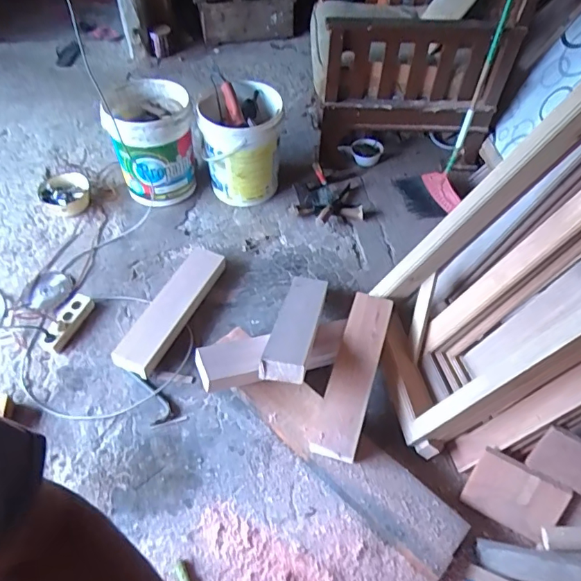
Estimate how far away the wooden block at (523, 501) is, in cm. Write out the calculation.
Edge pixels: (471, 472), (559, 520)
Physical span ≈ 24.3 cm
Apparent span = √((559 − 471)² + (520 − 472)²) = 100 px
Focal length ≈ 490 px
Depth = focal length × physical span ÷ apparent span = 490 × 24.3 ÷ 100 = 119.1 cm
